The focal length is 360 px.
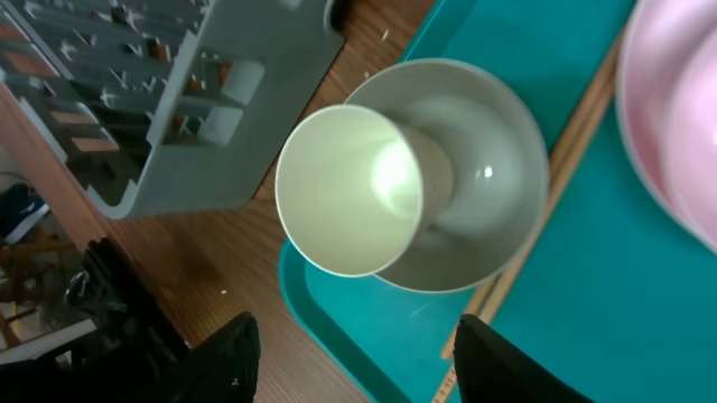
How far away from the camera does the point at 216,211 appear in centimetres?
33.2

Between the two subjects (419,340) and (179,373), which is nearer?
(179,373)

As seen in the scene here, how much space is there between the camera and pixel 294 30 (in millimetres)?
212

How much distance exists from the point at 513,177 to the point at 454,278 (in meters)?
0.064

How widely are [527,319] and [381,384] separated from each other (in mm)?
116

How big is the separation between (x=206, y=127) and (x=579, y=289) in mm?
238

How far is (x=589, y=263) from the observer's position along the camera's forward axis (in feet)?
0.651

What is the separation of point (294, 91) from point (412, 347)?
197 mm

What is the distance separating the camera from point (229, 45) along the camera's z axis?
18.9cm

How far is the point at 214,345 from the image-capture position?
0.240ft

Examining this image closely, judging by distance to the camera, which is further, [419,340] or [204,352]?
[419,340]

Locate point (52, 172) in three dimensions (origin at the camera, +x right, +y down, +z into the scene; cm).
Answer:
(-38.5, -3.4, 45.7)

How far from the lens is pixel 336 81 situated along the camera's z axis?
25.8 cm

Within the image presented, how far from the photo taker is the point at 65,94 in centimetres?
28.9

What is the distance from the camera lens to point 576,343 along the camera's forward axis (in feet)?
0.677

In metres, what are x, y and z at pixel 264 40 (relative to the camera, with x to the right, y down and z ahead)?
(-0.051, -0.089, 0.203)

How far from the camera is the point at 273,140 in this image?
0.274m

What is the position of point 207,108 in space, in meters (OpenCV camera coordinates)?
(-0.087, -0.054, 0.214)

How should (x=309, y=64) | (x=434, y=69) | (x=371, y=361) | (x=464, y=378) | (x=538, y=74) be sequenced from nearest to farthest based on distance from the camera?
(x=464, y=378), (x=434, y=69), (x=538, y=74), (x=309, y=64), (x=371, y=361)

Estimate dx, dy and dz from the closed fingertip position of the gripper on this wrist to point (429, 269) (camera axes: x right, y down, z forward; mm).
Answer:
(43, 5, 112)

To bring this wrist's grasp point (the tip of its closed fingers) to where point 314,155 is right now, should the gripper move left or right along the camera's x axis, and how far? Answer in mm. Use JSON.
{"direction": "left", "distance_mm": 21}

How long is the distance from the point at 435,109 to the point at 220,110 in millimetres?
129

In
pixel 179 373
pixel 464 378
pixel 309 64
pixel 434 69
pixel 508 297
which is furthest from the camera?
pixel 309 64

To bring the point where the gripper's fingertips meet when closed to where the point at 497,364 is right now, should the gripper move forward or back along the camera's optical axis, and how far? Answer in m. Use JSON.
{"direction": "back", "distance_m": 0.027}

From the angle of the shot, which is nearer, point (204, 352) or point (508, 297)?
point (204, 352)

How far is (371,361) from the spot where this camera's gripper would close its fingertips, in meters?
0.197

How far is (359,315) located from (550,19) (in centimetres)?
22.4
